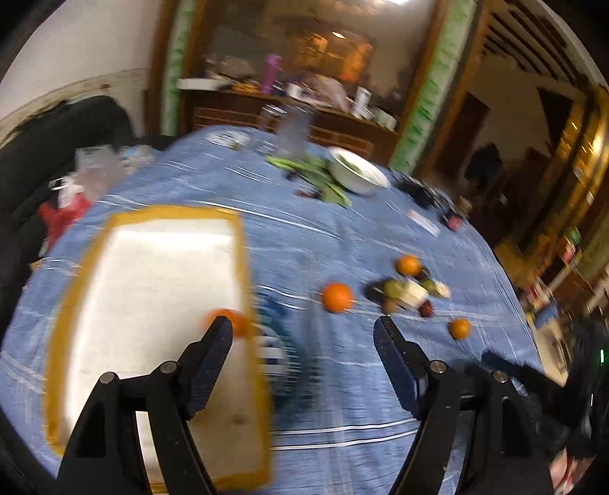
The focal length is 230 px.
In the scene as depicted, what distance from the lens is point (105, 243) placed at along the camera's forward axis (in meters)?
0.22

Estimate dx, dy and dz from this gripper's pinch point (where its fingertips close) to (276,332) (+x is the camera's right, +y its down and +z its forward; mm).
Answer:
(-26, 41, 95)

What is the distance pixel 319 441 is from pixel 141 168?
53.4 centimetres

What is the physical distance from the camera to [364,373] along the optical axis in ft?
0.70

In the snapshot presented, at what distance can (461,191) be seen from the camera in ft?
10.58

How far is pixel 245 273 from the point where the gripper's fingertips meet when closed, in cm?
10.9

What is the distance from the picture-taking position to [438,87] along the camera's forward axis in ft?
3.00

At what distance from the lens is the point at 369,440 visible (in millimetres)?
158

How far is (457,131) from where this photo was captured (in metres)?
3.36

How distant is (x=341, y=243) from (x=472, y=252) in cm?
37.6

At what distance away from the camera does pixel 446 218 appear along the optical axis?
530 mm

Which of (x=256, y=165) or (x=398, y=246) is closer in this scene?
(x=398, y=246)

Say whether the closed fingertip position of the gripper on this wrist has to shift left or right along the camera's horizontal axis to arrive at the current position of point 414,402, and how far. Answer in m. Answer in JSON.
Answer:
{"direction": "right", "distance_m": 0.037}

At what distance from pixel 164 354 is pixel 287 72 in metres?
1.36

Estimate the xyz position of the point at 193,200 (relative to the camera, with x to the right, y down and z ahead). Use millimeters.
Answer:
(-175, -89, 335)

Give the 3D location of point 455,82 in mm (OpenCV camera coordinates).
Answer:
(856, -983, 825)

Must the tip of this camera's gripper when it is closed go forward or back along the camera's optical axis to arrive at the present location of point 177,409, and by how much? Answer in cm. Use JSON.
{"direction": "back", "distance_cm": 8.3}

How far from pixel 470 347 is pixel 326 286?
0.818 ft

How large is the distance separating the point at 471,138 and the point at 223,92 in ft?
15.81

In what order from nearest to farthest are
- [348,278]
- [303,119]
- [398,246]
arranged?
[348,278] → [398,246] → [303,119]

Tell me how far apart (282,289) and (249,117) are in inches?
43.08

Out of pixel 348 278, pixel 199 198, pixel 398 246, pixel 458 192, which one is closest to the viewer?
pixel 348 278

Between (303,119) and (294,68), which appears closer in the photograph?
(303,119)

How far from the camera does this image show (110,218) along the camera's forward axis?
22.8cm

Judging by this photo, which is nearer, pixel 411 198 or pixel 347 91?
pixel 411 198

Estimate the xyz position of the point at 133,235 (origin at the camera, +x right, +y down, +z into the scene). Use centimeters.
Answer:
(-22.8, -2.8, 25.2)

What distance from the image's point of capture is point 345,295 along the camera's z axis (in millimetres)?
255
